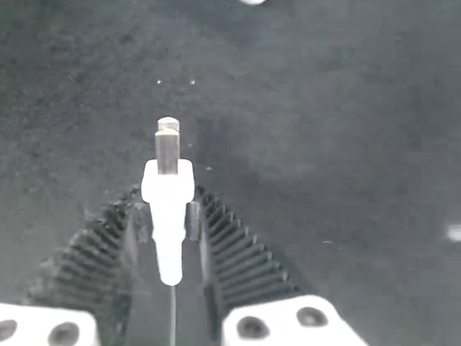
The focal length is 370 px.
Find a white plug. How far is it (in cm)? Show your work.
Pixel: (167, 185)
Edges: (146, 201), (189, 201)
Span in pixels = 189 - 146 = 43 px
True span ≈ 1.3 cm
Distance = focal length * true span / span in pixels = 370 * 1.3 / 43 = 11.2 cm
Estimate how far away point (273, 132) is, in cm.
14.1
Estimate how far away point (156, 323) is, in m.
0.166
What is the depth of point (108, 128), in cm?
13.8
